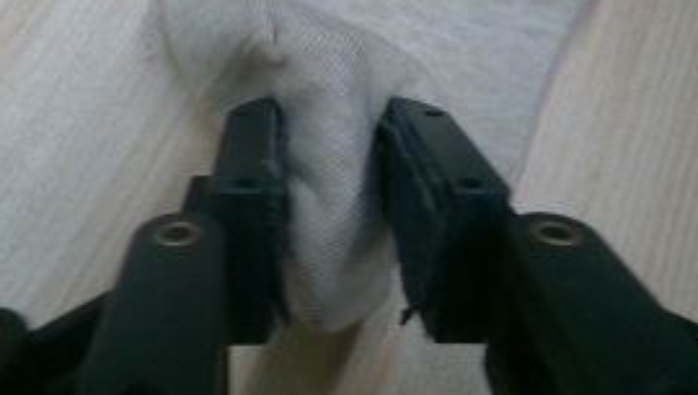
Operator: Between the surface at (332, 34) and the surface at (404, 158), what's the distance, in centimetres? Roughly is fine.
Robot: 3 cm.
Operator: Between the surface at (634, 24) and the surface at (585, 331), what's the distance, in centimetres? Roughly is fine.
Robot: 10 cm.
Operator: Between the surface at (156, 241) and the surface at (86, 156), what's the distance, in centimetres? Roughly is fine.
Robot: 5 cm.
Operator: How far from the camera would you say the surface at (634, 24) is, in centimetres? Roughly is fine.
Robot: 14 cm.
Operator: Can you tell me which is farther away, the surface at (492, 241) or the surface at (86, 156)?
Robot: The surface at (86, 156).
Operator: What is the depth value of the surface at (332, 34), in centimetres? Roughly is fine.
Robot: 10 cm.
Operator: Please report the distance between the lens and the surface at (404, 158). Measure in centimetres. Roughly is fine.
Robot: 9 cm.
